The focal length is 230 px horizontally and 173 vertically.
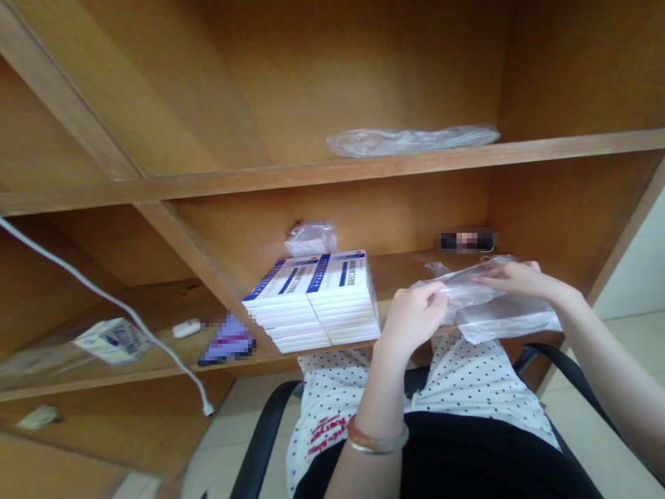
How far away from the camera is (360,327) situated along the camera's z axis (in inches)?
13.47

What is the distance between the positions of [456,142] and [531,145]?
0.10 meters

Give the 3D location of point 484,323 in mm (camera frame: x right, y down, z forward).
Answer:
(244, 161, 317)

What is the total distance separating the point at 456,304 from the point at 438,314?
0.162ft

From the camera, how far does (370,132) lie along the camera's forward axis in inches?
11.30

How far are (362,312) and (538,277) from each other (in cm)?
25.3

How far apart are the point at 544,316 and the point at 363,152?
1.435 feet

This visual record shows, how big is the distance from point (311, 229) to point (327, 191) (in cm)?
13.7

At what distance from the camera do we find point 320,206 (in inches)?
23.62

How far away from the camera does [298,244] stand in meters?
0.51

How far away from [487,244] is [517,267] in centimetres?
31.4

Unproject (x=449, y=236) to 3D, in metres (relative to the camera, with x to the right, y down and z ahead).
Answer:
(0.338, -0.052, 0.600)

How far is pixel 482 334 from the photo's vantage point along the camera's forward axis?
0.31 metres

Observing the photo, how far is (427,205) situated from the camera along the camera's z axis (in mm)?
564

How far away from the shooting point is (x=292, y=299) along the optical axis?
316 millimetres

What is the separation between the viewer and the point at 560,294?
0.22m

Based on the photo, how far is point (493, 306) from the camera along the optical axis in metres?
0.34

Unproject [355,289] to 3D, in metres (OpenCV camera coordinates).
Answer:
(0.031, 0.070, 0.299)
